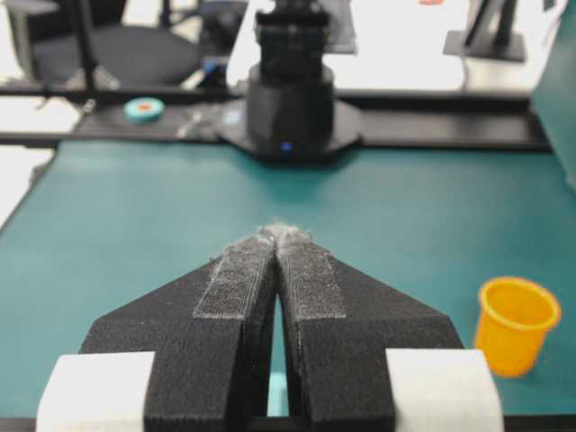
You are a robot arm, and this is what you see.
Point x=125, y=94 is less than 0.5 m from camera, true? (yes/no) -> no
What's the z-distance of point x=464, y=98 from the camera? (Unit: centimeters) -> Roughly 99.7 cm from the viewpoint.
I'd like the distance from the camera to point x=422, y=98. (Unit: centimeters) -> It's about 100.6 cm away.
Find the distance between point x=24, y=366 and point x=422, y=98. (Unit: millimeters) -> They're about 762 mm apart.
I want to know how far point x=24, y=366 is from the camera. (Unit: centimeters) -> The depth is 50.3 cm.
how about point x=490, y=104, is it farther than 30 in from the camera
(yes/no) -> yes
